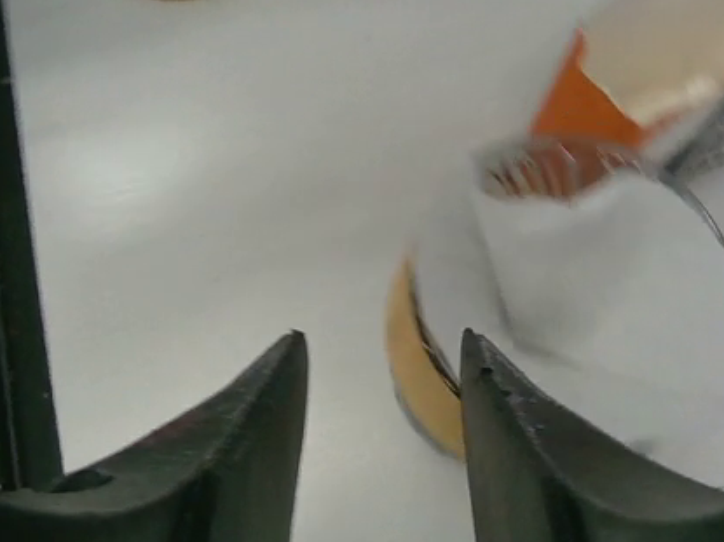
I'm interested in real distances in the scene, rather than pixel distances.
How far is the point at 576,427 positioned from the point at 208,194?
1.113ft

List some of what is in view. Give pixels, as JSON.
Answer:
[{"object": "white coffee filter", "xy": [602, 277]}, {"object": "tan wooden ring", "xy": [419, 375]}]

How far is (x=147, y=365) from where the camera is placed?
14.61 inches

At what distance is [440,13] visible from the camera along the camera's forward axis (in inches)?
17.62

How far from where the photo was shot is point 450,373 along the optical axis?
220mm

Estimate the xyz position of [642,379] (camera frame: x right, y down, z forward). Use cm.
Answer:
(9.3, 3.6, 22.2)

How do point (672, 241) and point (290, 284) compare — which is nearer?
point (672, 241)

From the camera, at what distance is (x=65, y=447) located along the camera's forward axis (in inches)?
14.07

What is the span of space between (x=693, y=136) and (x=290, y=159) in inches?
8.84

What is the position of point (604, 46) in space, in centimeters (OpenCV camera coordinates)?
(10.9, -10.2, 29.9)

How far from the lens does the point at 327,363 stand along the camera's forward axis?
1.223 feet

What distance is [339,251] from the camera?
39.3 cm

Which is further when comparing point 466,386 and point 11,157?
point 11,157

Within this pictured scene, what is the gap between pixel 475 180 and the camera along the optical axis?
220 mm

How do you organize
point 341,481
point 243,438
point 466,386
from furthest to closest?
1. point 341,481
2. point 466,386
3. point 243,438

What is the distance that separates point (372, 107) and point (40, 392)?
0.811 ft

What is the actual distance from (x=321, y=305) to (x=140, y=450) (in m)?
0.30

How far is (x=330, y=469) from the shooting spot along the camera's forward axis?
13.98 inches
